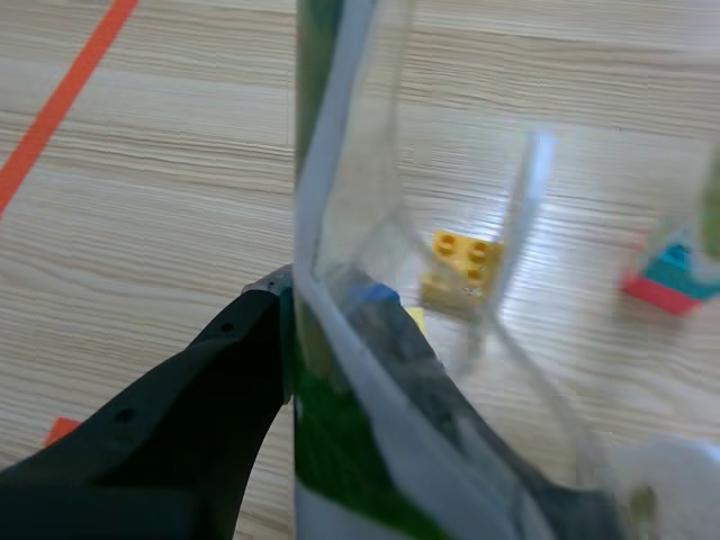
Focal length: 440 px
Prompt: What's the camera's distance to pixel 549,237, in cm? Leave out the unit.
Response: 25.0

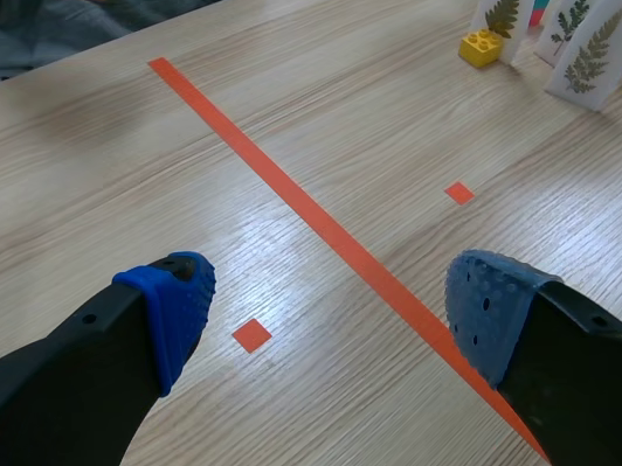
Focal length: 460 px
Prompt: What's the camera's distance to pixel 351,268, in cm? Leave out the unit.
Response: 35.3

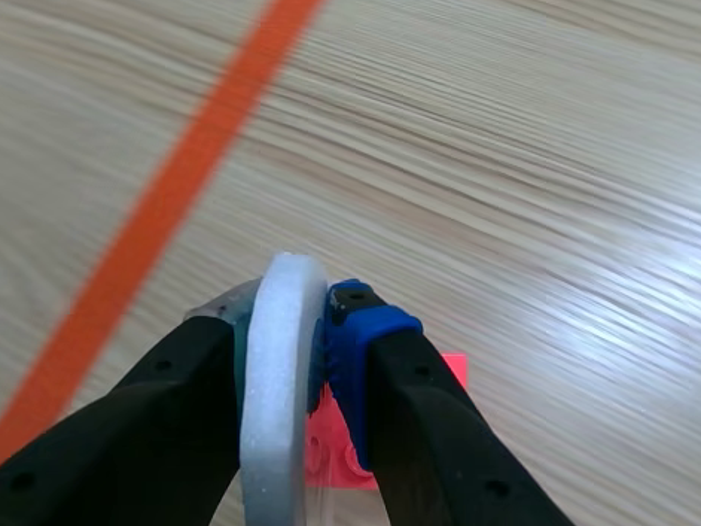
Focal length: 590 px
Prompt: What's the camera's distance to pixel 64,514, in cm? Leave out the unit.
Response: 6.1

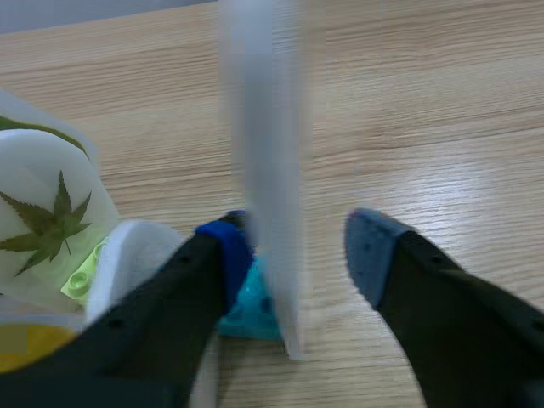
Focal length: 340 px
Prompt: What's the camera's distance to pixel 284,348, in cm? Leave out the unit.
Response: 14.8

